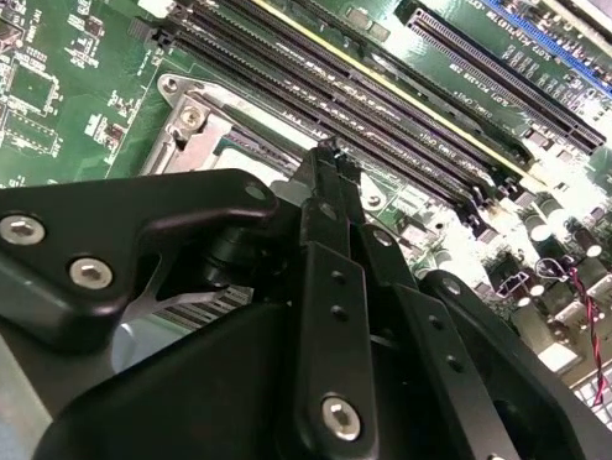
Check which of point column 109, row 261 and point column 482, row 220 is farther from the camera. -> point column 482, row 220
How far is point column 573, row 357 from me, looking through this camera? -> 22.1 centimeters
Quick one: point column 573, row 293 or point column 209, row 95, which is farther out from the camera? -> point column 573, row 293
